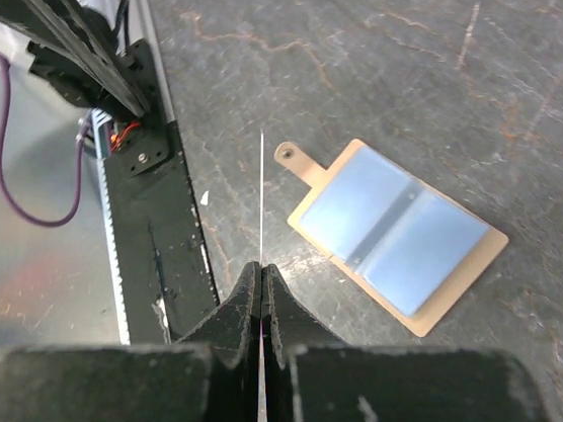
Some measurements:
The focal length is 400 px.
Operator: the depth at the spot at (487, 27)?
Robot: 37 cm, roughly.
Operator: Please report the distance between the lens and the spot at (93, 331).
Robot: Depth: 44 cm.
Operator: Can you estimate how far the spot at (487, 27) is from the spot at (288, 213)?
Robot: They're about 25 cm apart.
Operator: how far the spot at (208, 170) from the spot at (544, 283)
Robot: Around 33 cm, point to point.
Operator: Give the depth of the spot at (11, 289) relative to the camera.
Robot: Roughly 52 cm from the viewpoint.
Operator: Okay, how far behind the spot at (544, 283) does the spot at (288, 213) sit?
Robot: Around 10 cm, I think.
